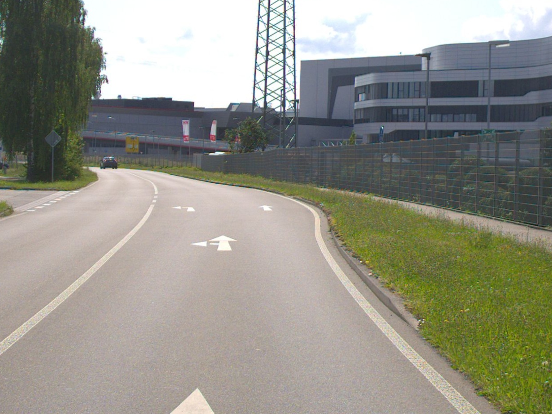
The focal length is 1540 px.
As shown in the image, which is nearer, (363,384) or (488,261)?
(363,384)

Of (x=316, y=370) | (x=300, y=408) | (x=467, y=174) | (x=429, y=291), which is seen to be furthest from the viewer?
(x=467, y=174)

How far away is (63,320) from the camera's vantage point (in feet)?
47.7

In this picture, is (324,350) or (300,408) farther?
(324,350)

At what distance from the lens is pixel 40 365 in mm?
11429

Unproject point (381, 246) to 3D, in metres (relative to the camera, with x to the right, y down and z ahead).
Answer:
(1.57, 0.58, 22.90)

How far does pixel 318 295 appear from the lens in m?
17.6

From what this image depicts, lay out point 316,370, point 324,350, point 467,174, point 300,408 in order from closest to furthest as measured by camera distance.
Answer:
point 300,408 < point 316,370 < point 324,350 < point 467,174

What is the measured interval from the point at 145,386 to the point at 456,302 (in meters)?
5.14

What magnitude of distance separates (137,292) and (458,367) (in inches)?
263

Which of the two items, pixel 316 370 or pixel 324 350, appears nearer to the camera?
pixel 316 370

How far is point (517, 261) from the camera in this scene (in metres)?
20.3

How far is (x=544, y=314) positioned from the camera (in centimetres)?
1382

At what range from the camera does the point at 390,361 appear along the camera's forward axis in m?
11.8

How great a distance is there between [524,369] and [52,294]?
787 centimetres

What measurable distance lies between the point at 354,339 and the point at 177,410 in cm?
406

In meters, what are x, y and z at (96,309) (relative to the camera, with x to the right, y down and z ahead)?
(-1.82, 1.03, 15.61)

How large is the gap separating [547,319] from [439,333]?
1.01 metres

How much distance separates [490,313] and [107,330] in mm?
3448

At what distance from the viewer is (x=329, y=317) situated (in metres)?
15.0

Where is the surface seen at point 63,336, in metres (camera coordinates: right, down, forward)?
(-1.84, 1.11, 13.30)

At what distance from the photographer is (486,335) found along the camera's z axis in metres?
12.5

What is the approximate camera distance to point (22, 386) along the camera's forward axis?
34.1ft
